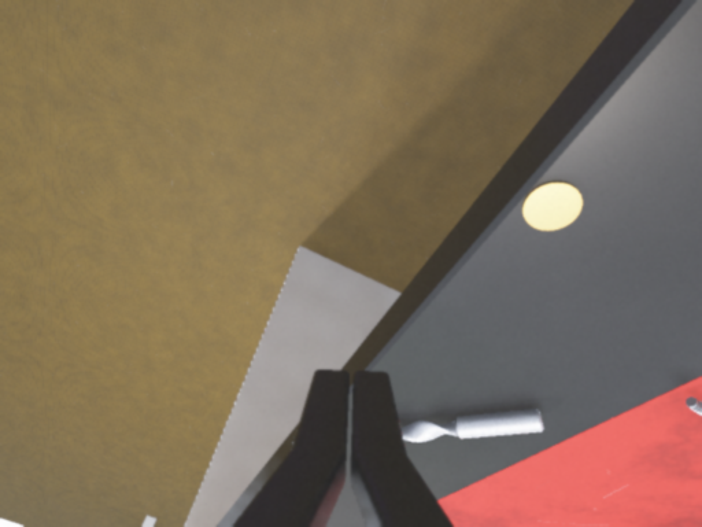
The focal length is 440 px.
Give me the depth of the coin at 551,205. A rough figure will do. 14 cm
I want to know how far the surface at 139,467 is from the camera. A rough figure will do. 243 cm
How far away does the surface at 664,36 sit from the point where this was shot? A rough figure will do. 11 cm
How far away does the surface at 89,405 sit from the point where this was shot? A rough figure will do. 207 cm
